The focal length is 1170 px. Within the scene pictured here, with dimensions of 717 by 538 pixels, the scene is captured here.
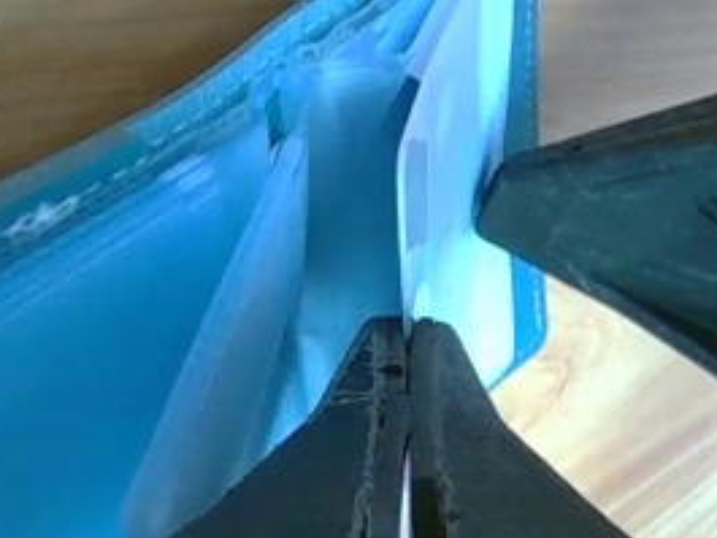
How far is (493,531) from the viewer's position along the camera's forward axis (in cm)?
8.3

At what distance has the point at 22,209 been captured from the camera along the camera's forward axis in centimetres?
13.2

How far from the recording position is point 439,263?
17.8 cm

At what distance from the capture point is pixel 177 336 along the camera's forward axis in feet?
0.505

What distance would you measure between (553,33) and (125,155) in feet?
0.317

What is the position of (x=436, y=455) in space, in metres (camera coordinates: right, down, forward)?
(0.007, 0.016, 0.100)

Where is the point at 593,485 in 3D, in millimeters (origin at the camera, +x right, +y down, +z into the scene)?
(58, 53, 289)

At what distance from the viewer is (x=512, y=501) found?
9.0cm

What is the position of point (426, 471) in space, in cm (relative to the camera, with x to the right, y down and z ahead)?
(0.6, 1.6, 9.6)

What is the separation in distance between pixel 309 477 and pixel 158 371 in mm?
63

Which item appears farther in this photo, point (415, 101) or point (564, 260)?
point (564, 260)

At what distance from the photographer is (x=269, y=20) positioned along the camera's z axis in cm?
15.6

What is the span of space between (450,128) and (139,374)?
6.0cm

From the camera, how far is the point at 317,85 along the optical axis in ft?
0.502

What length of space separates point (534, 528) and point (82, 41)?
0.268 feet

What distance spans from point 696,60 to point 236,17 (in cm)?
13.8

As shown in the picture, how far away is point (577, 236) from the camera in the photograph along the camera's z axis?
19.0 cm

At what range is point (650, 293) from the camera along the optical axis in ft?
0.629

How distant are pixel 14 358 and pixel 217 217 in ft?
0.104
